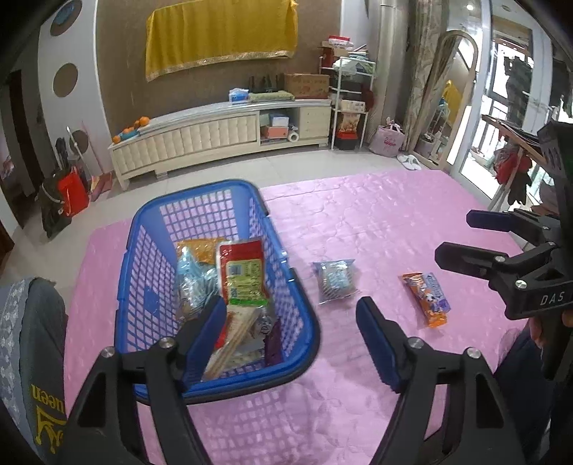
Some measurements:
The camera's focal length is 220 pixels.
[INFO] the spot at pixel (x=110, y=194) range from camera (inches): 48.6
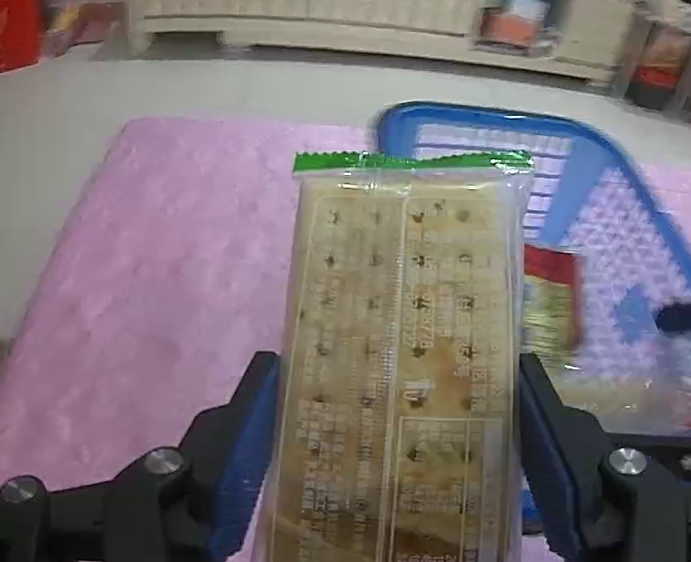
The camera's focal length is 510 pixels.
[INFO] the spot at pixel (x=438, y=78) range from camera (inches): 58.5
